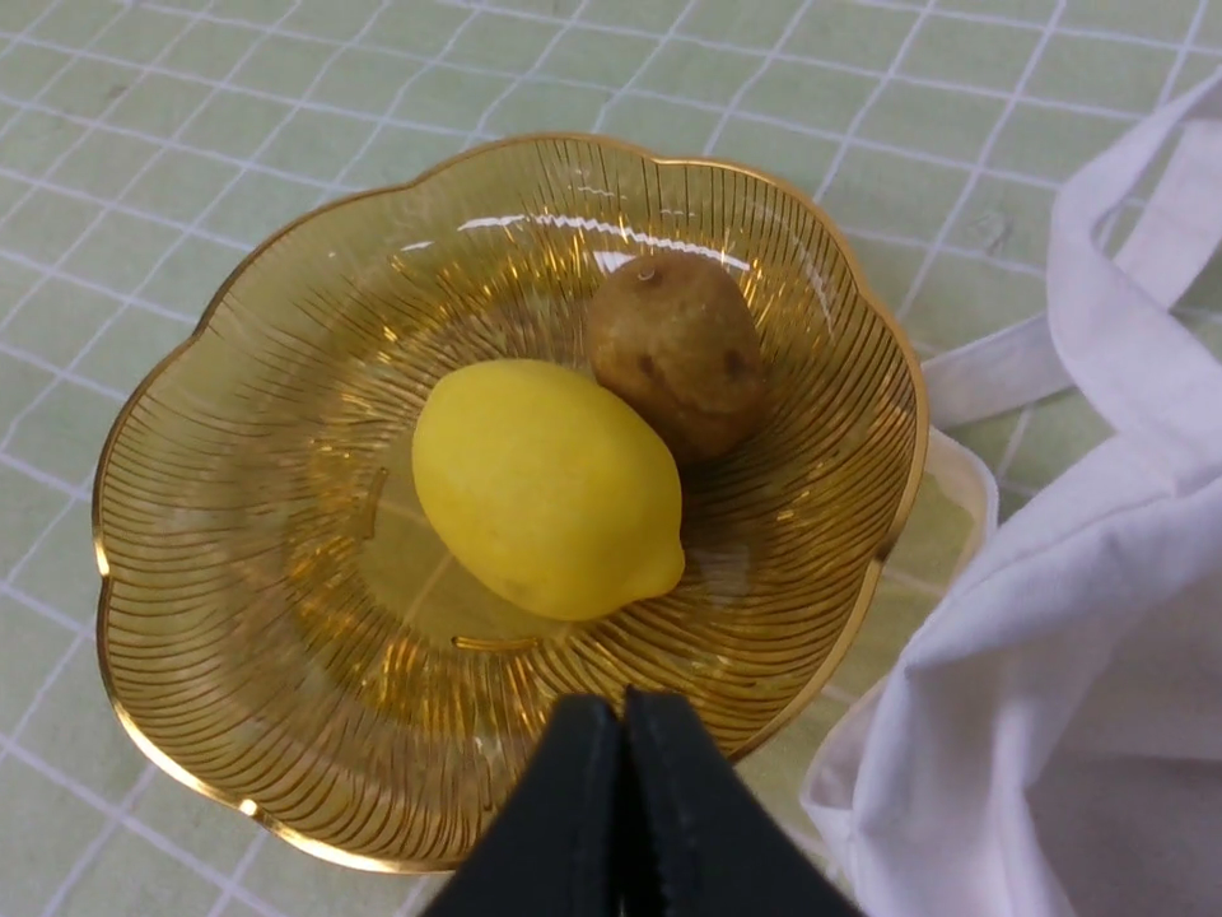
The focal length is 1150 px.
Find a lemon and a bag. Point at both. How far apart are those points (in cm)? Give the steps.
Lemon: at (549, 488), depth ~ 31.4 cm
Bag: at (1097, 759), depth ~ 28.6 cm
Offset in the image plane ~ 15.1 cm
Depth offset = 31.4 - 28.6 = 2.8 cm
Straight-line distance = sqrt(offset in the image plane**2 + depth offset**2) = sqrt(15.1**2 + 2.8**2) = 15.4 cm
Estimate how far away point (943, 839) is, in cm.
22.9
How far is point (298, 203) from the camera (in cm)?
46.5
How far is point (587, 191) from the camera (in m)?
0.404
